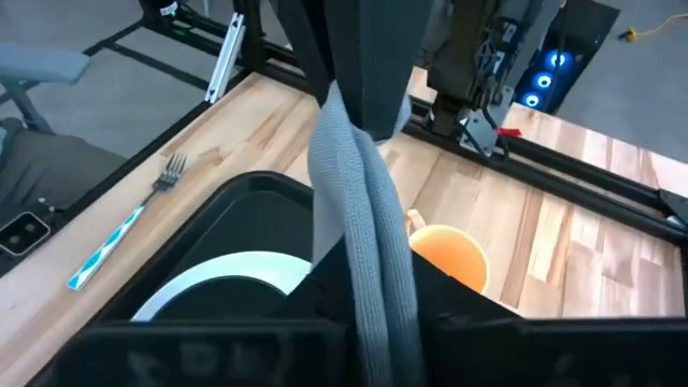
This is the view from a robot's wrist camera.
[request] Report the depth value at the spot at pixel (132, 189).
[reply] 47.9 centimetres.
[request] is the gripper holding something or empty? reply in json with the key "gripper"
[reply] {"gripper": "holding something"}
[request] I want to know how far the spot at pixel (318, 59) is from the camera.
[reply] 8.8 centimetres.
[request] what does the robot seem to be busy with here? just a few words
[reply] moving a cloth at a table
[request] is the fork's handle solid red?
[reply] no, the fork's handle is blue and white.
